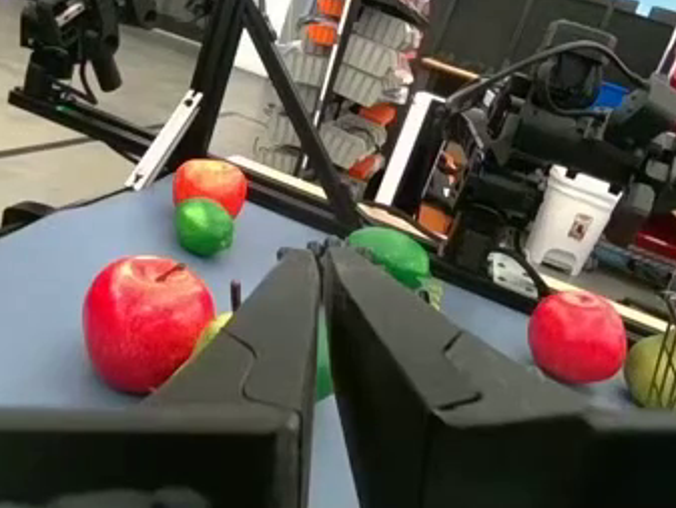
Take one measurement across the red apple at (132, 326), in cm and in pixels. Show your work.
Physical size: about 7.7 cm
Edge pixels: (95, 364), (190, 269)
Apparent size = sqrt((190 - 95)^2 + (364 - 269)^2) = 134 px
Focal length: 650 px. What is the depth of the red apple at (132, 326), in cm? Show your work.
Distance = focal length * physical size / apparent size = 650 * 7.7 / 134 = 37.4 cm
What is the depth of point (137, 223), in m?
0.62
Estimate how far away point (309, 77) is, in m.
2.69
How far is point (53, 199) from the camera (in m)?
2.71
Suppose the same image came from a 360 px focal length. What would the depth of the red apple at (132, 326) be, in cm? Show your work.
Distance = focal length * physical size / apparent size = 360 * 7.7 / 134 = 20.7 cm
